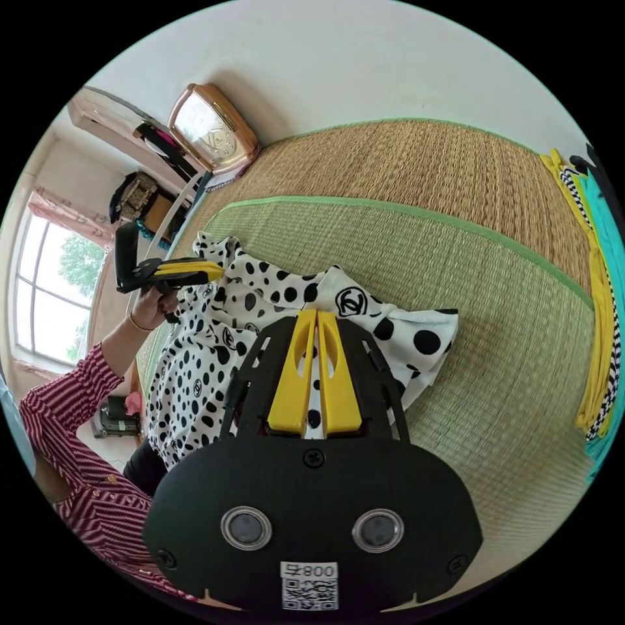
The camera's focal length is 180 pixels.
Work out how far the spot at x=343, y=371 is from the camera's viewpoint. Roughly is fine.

about 8 centimeters

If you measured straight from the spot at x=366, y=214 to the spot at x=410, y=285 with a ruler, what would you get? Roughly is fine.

about 11 centimeters

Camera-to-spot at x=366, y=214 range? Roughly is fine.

about 21 centimeters

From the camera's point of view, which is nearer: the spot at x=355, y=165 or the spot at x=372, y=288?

the spot at x=372, y=288

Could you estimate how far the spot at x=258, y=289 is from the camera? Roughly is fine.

about 26 centimeters

